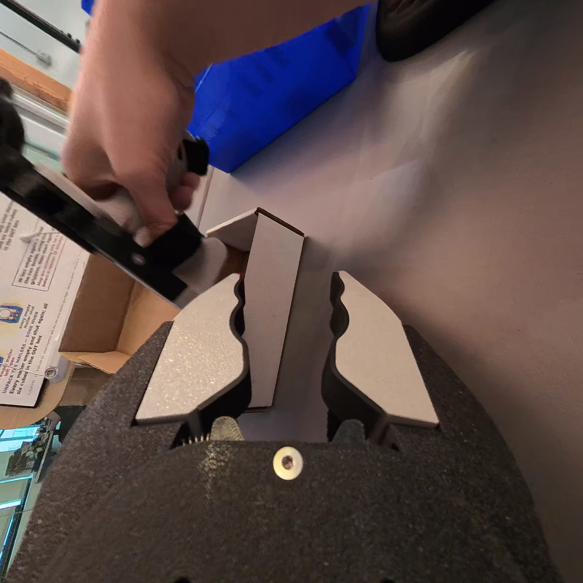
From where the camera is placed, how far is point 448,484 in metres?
0.05

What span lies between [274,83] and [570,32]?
0.696ft

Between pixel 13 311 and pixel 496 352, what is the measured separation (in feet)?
1.65

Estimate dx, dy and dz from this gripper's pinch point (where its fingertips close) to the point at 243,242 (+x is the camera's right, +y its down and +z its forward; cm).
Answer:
(-4.8, -4.3, 11.1)

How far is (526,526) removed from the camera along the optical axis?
4.5 cm

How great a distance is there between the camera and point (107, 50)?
4.61 inches

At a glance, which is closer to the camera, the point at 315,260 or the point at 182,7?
the point at 182,7

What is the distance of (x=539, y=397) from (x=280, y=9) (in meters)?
0.21

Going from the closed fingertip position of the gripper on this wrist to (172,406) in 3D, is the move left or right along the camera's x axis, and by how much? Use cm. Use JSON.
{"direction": "left", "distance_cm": 2.9}

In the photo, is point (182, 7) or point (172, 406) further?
point (182, 7)

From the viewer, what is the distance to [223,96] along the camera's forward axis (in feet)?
0.87

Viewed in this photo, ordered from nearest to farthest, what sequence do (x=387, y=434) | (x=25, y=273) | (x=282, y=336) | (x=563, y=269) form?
(x=387, y=434), (x=563, y=269), (x=282, y=336), (x=25, y=273)

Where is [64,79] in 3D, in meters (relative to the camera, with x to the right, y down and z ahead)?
(-3.319, -3.093, 3.572)

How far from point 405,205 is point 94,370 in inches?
133.42

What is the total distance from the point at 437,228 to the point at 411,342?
8.6 centimetres

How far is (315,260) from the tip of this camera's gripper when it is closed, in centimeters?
6.8

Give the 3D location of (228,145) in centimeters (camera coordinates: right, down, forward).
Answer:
(-8.9, -20.8, 34.7)

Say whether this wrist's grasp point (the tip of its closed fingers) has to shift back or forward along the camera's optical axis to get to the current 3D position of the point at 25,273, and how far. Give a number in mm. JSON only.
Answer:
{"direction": "forward", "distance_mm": 187}

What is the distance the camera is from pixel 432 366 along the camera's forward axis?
7.6cm

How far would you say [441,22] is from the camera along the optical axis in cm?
16.1

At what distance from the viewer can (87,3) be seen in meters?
1.58

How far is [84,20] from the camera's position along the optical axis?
3727 mm

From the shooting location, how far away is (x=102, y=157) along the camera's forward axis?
5.52 inches

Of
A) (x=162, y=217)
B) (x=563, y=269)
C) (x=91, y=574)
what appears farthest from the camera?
(x=162, y=217)

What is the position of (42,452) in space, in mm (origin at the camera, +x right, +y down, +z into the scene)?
(-3998, 2582, 3921)

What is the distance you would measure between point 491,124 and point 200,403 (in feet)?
0.62
